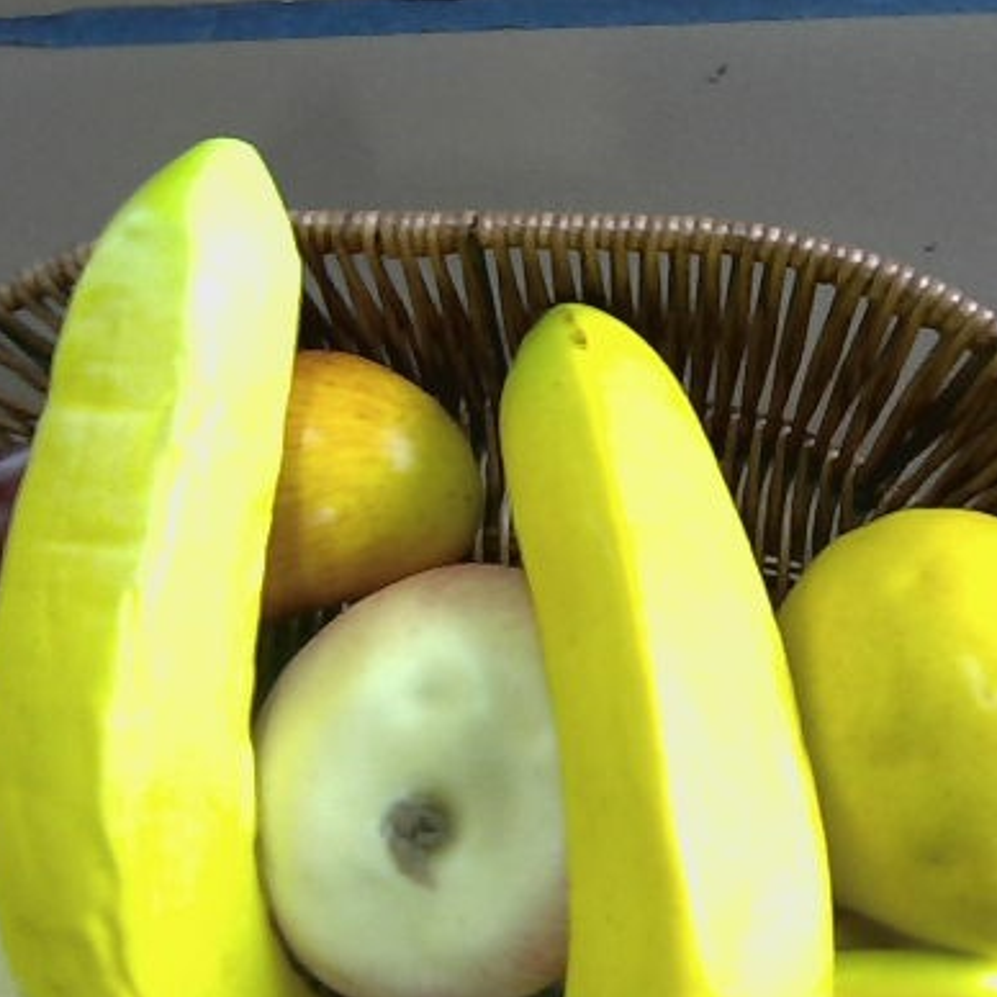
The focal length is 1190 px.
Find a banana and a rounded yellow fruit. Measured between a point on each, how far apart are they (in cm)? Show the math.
Banana: at (695, 826), depth ~ 17.1 cm
Rounded yellow fruit: at (995, 741), depth ~ 18.6 cm
Difference across the image ~ 4.8 cm
Depth difference = 18.6 - 17.1 = 1.5 cm
Distance = sqrt(difference across the image**2 + depth difference**2) = sqrt(4.8**2 + 1.5**2) = 5.0 cm
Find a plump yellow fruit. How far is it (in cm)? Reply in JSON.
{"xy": [379, 497], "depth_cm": 22.9}
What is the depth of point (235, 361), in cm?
20.3
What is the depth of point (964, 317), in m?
0.225
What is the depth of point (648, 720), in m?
0.177
